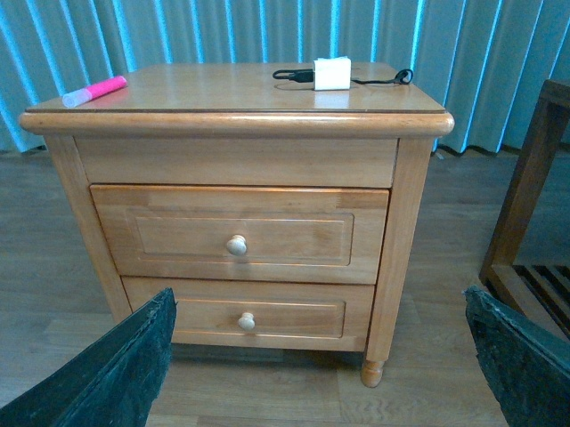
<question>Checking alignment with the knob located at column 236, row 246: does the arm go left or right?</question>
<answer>I'd say left.</answer>
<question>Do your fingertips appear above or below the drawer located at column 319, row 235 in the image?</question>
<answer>In the image, the fingertips are below the drawer located at column 319, row 235.</answer>
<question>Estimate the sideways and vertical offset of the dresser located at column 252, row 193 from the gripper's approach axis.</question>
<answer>It's 49 mm to the left and 119 mm down in the gripper's frame.</answer>
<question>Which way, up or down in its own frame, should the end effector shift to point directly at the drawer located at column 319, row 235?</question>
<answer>In the gripper frame, the vertical direction toward the drawer located at column 319, row 235 is down.</answer>
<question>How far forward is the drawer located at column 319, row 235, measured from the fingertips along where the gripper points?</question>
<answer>304 mm more.</answer>
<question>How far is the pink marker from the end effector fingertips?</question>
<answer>I'd put it at 441 mm.</answer>
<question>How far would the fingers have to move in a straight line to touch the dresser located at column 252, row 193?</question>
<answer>The gap is 334 mm.</answer>
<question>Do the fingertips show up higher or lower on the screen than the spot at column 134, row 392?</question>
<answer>The fingertips are higher in the photo.</answer>
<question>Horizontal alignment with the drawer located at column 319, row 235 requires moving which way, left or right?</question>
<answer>I'm going with right.</answer>
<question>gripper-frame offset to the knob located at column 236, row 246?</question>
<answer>The fingertips will meet the knob located at column 236, row 246 after a gripper-frame move of 71 mm to the left, 187 mm down and 294 mm forward.</answer>
